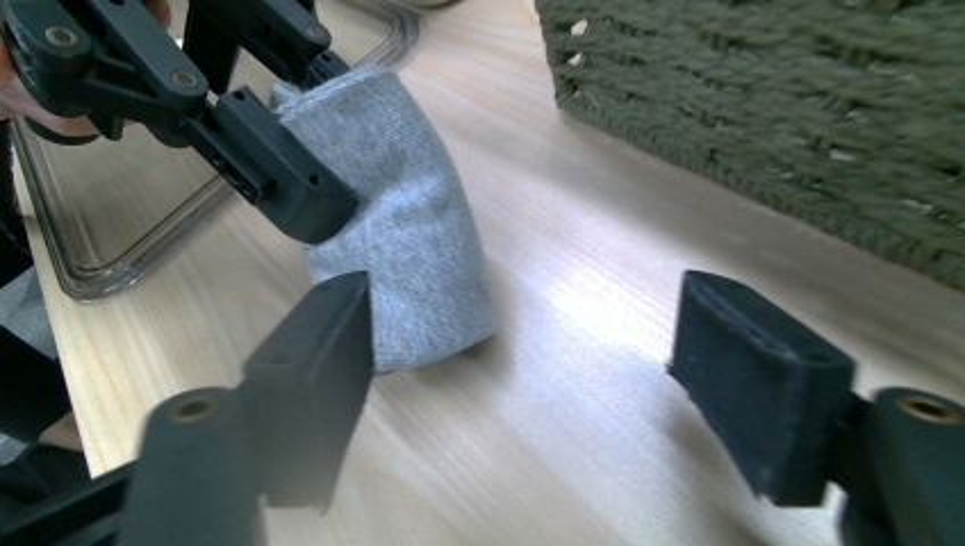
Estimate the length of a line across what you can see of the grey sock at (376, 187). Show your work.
Physical span ≈ 7.3 cm
Edge pixels: (344, 75), (426, 362)
Span in the image = sqrt((426 - 344)^2 + (362 - 75)^2) = 298 px
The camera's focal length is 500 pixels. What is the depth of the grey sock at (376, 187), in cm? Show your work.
Depth = focal length * physical span / span in the image = 500 * 7.3 / 298 = 12.2 cm
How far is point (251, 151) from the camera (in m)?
0.12
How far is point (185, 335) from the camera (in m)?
0.18
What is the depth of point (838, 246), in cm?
12.6
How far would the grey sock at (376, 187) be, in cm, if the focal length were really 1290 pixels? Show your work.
Depth = focal length * physical span / span in the image = 1290 * 7.3 / 298 = 31.6 cm
